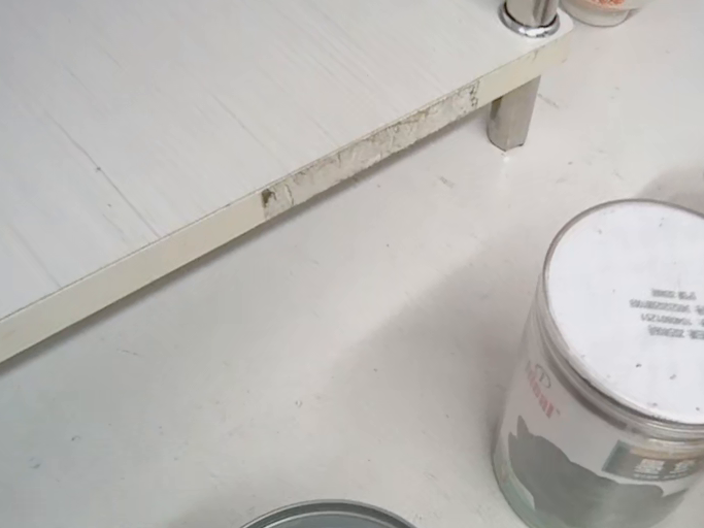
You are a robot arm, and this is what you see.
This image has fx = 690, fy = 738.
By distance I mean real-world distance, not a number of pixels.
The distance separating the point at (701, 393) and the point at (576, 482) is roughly 5.5 centimeters.
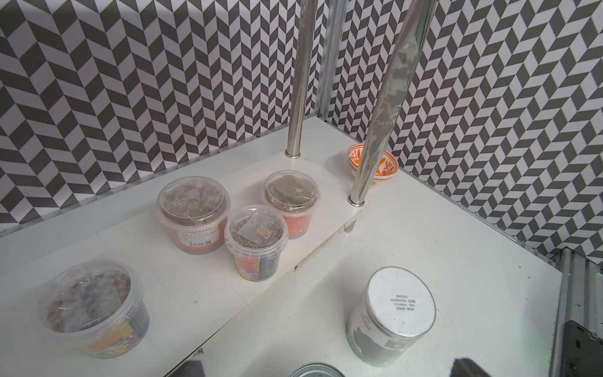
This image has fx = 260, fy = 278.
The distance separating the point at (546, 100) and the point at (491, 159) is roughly 13.4 centimeters.
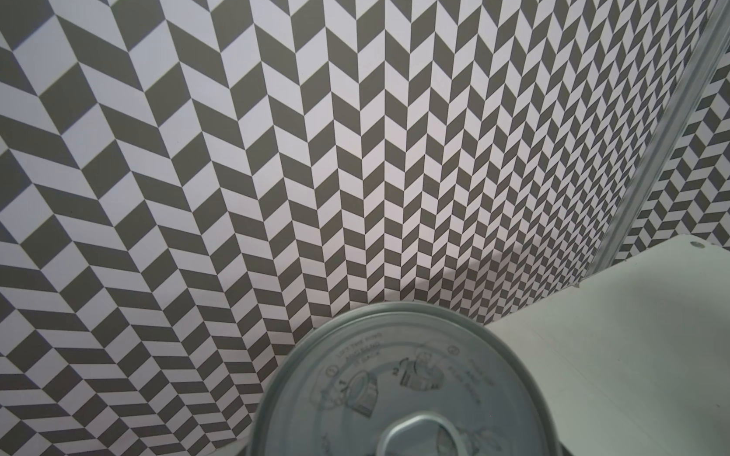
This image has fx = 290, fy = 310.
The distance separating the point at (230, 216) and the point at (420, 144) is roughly 21.3 centimeters.
